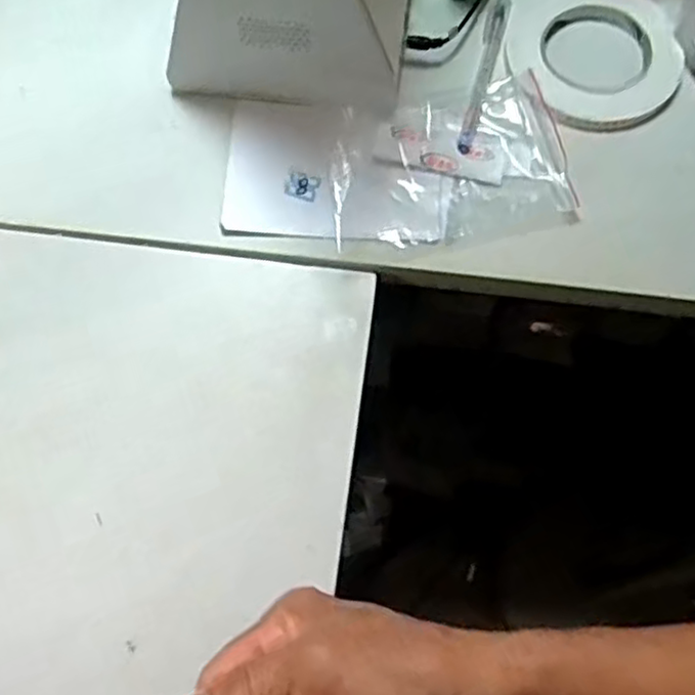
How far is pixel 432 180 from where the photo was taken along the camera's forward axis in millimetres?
497

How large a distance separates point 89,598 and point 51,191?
10.86 inches

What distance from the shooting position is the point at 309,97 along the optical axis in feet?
1.685

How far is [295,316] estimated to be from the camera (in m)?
0.476

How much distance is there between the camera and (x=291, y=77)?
0.497 m

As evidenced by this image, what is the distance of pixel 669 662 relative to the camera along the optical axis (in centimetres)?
27.1

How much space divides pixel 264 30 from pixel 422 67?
13.0 centimetres

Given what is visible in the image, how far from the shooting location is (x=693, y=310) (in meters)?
0.477

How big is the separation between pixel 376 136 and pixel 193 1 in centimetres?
14.3

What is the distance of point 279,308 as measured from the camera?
47.8cm

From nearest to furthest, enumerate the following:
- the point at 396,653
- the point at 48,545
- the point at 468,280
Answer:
the point at 396,653 → the point at 48,545 → the point at 468,280

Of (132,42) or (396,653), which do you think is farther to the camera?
(132,42)

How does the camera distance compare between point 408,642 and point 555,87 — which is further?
point 555,87

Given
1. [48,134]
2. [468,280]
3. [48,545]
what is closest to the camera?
[48,545]

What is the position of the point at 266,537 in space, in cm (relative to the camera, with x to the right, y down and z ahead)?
(-4.8, 11.3, 43.1)

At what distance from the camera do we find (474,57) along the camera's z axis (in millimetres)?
533

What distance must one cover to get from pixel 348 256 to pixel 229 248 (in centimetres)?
8.1

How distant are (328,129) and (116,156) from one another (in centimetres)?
15.2

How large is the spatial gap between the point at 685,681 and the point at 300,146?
1.279 ft

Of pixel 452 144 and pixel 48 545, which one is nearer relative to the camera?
pixel 48 545

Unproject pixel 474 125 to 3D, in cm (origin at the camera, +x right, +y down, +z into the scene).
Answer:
(8.9, -15.5, 51.0)

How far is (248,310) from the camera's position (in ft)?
1.573

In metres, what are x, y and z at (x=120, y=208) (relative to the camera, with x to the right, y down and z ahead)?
(-0.157, -0.096, 0.505)
